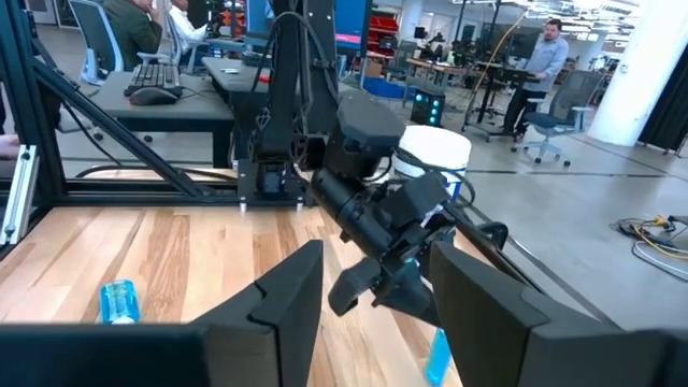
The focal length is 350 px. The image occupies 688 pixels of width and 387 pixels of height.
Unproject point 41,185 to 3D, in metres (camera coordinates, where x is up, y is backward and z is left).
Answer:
(0.015, -0.560, 0.489)

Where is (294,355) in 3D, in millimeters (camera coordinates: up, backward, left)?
(-32, -71, 10)

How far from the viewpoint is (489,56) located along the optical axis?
461.6cm

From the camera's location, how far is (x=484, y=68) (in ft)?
15.102

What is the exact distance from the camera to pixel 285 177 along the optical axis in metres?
0.683

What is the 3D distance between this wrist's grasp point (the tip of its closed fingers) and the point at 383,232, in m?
0.229

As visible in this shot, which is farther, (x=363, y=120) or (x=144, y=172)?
(x=144, y=172)

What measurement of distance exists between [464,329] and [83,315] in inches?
18.45

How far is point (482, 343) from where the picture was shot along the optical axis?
0.241 feet

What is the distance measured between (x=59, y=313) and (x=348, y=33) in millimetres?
868

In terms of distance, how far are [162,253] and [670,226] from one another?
155.02 inches

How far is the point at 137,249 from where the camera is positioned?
1.691 feet

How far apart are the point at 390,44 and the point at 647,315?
14.663 ft

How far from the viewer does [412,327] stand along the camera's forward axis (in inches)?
17.83

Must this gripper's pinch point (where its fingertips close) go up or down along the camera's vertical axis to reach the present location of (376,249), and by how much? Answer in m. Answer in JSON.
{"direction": "down", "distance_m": 0.034}

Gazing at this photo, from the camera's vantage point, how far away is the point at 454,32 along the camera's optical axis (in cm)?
484.3

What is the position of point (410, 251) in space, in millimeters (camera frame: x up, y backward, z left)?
(-53, -329, -62)

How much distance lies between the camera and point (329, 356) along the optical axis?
39.5cm

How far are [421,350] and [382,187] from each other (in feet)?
0.697

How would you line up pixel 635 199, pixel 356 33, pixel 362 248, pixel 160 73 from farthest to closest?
pixel 635 199
pixel 160 73
pixel 356 33
pixel 362 248

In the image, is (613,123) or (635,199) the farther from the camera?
(613,123)

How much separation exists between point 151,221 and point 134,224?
0.078 ft

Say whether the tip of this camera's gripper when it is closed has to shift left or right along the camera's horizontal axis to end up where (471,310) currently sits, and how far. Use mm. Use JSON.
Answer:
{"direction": "right", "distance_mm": 18}

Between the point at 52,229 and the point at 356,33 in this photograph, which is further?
the point at 356,33

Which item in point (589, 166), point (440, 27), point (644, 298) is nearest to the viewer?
point (644, 298)

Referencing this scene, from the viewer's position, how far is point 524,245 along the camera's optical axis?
247.7cm

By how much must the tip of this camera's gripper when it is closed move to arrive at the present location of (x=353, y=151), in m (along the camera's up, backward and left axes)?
(0.059, -0.213, 0.002)
